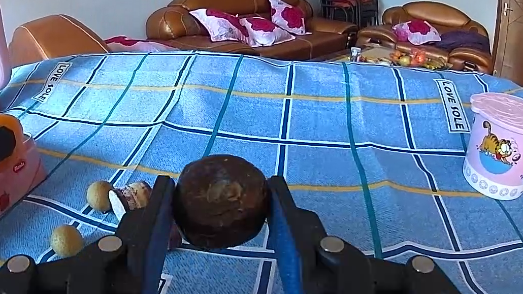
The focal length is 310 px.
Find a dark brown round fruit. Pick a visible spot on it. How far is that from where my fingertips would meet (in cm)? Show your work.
Where the fingertips would meet: at (220, 189), depth ≈ 12.9 cm
Dark brown round fruit: at (222, 202), depth ≈ 10.1 cm
Forward = object depth − fingertip depth = 10.1 − 12.9 = -2.8 cm
Right of the fingertips ≈ 0.0 cm
Down from the fingertips ≈ -0.3 cm
Straight-line distance = √(forward² + right² + down²) = √((-2.8)² + 0.0² + (-0.3)²) = 2.8 cm
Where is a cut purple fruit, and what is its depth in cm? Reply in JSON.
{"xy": [135, 194], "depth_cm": 22.4}
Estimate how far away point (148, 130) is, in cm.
36.3
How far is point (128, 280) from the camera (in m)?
0.067
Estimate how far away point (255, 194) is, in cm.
10.3
